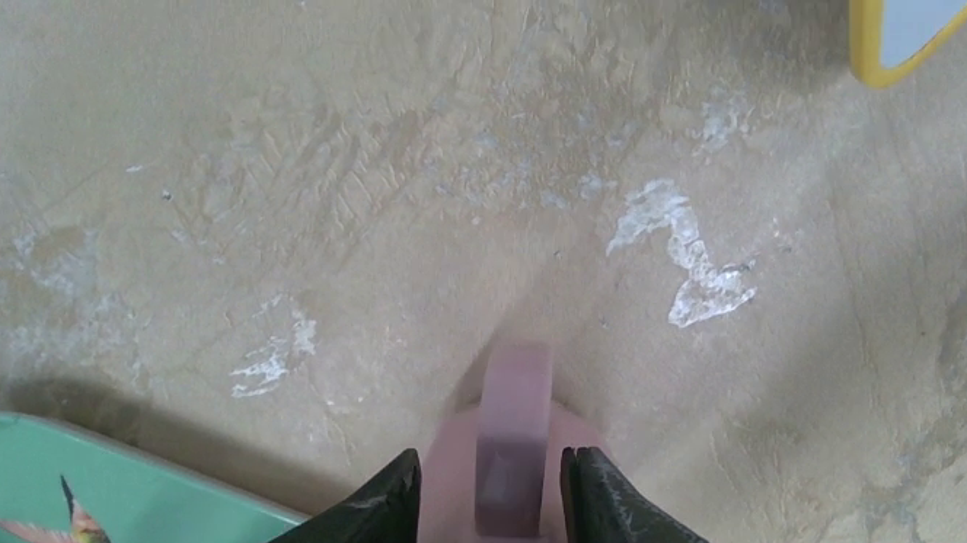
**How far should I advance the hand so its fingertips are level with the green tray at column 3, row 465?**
Ignoring sideways offset, the green tray is ahead of the fingertips along the gripper's pointing direction by 5.3 cm.

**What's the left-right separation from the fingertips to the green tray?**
Measured left/right from the fingertips, the green tray sits 20.5 cm to the left.

